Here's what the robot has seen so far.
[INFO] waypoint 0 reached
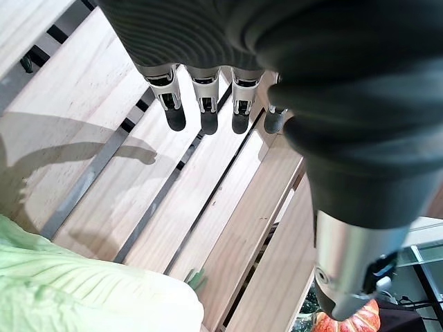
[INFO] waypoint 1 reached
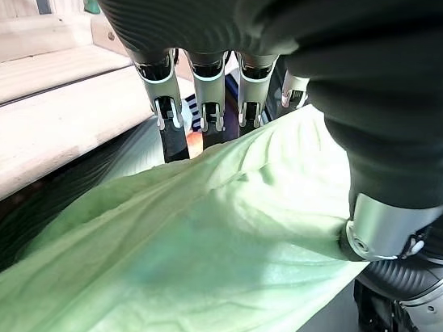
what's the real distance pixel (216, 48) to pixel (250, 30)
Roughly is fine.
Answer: 18 millimeters
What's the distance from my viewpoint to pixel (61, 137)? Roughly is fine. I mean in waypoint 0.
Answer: 171 millimeters
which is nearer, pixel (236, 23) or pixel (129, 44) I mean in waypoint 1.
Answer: Pixel (236, 23)
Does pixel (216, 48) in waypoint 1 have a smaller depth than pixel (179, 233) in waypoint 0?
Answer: Yes
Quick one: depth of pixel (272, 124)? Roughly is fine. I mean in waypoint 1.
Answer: 143 millimeters
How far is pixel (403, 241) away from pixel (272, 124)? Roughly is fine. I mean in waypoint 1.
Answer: 87 millimeters
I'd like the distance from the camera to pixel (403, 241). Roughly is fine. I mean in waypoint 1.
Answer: 74 millimeters
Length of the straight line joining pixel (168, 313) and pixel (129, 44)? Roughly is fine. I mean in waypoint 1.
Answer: 94 millimeters
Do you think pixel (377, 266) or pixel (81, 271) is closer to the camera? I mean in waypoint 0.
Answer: Pixel (377, 266)
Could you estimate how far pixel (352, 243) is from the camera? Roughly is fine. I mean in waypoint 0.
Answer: 69 millimeters
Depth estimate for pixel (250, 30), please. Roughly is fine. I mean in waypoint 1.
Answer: 65 millimeters
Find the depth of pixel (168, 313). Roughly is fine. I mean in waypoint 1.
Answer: 87 millimeters
